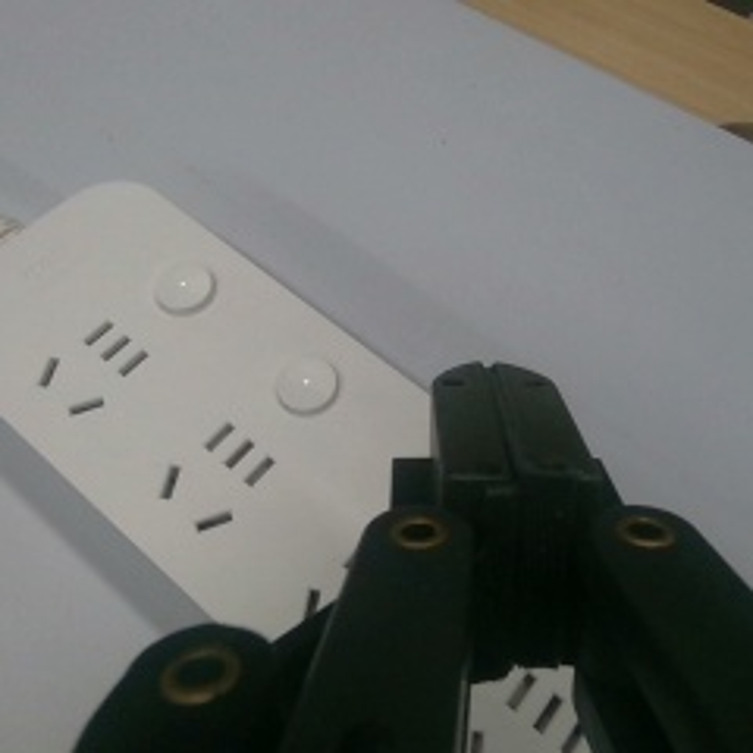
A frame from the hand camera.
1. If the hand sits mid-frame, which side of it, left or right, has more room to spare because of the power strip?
right
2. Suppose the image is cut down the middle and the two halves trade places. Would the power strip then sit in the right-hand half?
yes
